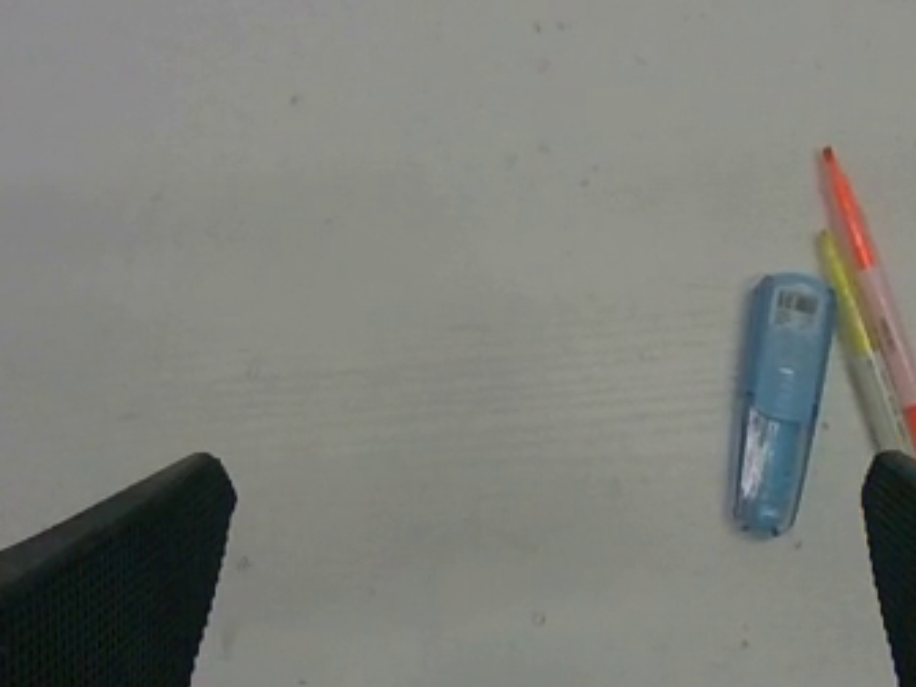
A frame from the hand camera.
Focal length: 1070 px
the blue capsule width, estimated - 0.025 m
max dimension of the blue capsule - 0.085 m
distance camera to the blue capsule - 0.337 m
